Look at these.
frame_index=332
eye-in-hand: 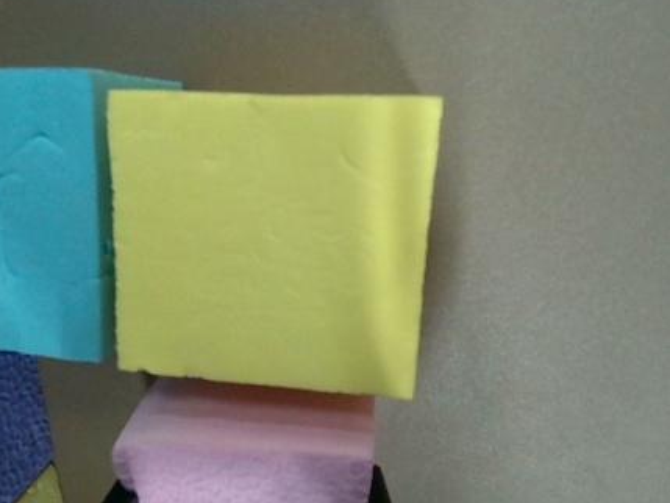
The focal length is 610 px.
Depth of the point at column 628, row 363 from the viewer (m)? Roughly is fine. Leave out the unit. 0.18
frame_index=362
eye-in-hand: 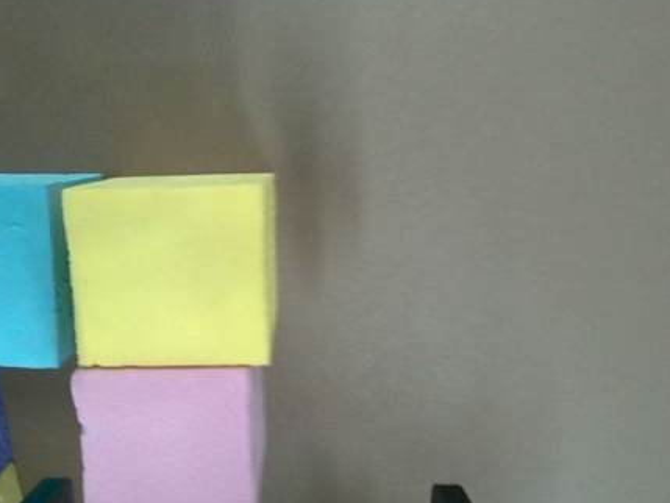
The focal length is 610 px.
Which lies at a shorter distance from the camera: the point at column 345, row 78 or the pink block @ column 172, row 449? pink block @ column 172, row 449
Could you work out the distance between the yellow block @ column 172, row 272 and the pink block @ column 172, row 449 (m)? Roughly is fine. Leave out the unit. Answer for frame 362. 0.06
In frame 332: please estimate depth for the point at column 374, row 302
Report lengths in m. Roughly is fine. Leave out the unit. 0.12
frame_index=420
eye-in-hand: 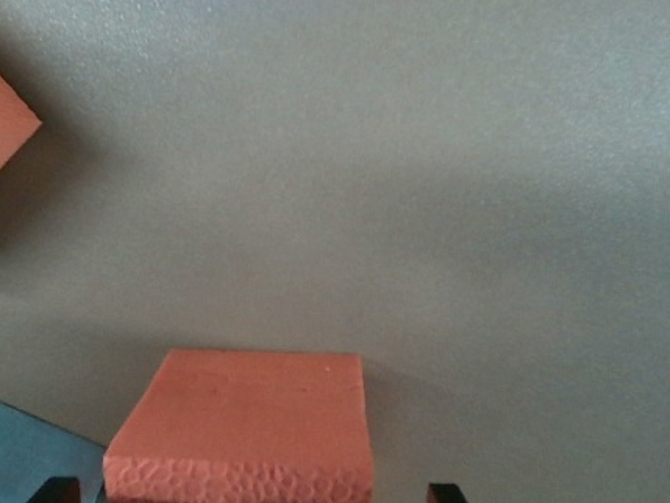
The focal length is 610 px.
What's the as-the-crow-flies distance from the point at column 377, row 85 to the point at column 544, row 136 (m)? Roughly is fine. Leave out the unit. 0.05
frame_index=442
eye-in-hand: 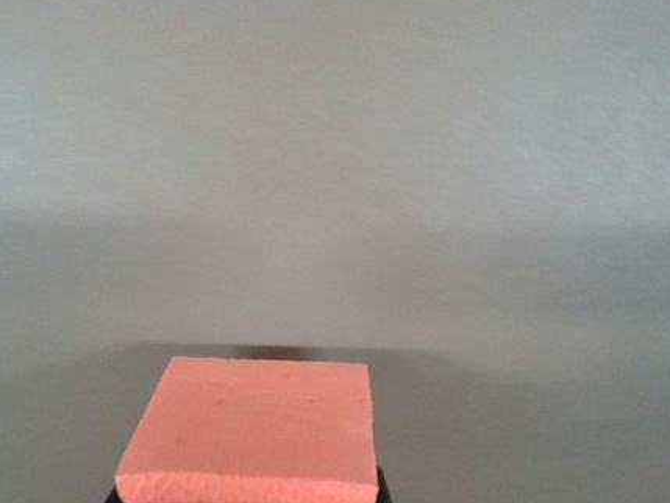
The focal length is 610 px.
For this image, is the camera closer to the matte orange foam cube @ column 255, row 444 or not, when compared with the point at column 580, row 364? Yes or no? Yes.
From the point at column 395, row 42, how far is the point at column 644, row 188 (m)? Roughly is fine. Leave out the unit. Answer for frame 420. 0.08
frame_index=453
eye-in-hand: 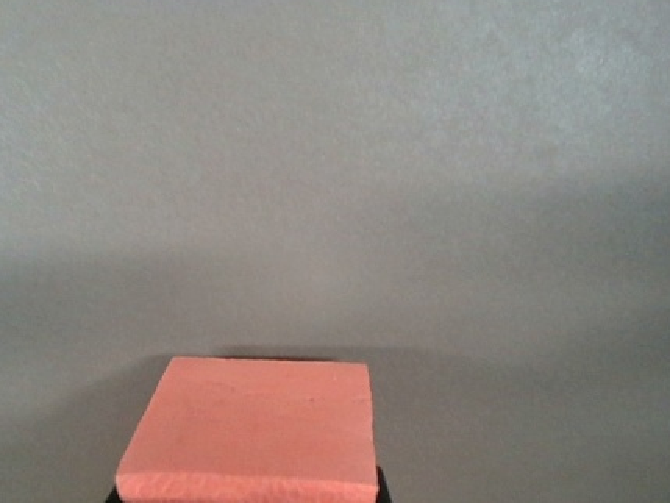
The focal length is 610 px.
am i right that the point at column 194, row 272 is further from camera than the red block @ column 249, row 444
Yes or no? Yes.
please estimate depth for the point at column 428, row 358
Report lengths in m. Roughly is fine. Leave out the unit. 0.21
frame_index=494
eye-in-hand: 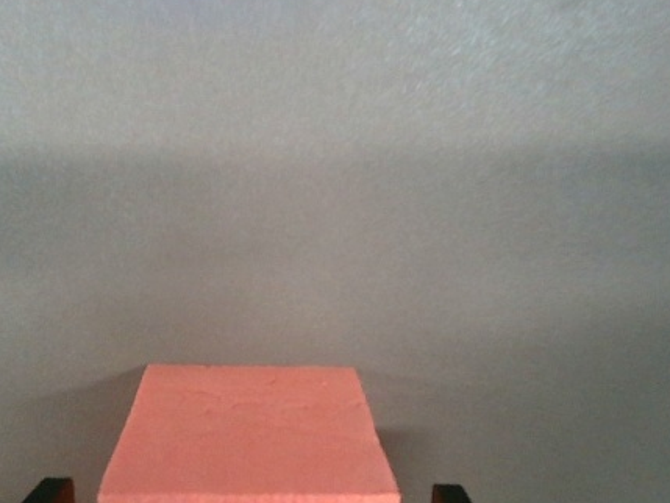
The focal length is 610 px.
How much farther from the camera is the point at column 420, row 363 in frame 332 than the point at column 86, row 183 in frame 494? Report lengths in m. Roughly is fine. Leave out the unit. 0.03
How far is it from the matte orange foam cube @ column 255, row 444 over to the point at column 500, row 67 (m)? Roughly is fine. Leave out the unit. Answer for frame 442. 0.15
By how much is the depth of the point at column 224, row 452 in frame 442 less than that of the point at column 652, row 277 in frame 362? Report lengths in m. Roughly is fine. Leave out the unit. 0.13
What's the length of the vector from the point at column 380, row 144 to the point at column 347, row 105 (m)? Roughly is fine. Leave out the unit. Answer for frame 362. 0.02
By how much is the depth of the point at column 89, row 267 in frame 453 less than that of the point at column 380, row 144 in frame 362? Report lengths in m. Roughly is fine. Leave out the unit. 0.05
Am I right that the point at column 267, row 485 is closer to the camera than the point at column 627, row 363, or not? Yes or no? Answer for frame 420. Yes.
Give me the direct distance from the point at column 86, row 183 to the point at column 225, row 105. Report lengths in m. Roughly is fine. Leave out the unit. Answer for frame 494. 0.04
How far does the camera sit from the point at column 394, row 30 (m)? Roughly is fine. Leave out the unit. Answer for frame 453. 0.19
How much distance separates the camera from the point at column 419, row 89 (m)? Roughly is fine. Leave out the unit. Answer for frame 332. 0.17
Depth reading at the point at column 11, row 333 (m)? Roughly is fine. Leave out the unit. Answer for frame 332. 0.13
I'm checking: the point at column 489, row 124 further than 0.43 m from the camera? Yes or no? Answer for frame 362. No.
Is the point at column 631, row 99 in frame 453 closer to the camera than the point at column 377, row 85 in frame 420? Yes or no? No.
